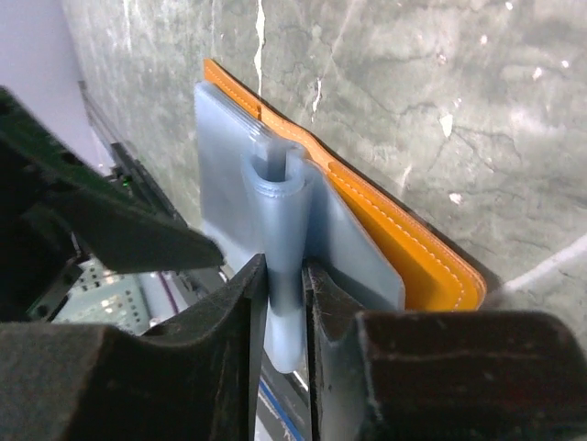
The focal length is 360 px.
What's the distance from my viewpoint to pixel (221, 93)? 17 cm
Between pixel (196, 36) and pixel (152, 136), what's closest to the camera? pixel (196, 36)
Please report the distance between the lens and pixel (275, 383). 24 cm
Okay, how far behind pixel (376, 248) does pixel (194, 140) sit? 12 cm
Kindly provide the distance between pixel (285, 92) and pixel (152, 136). 21 cm
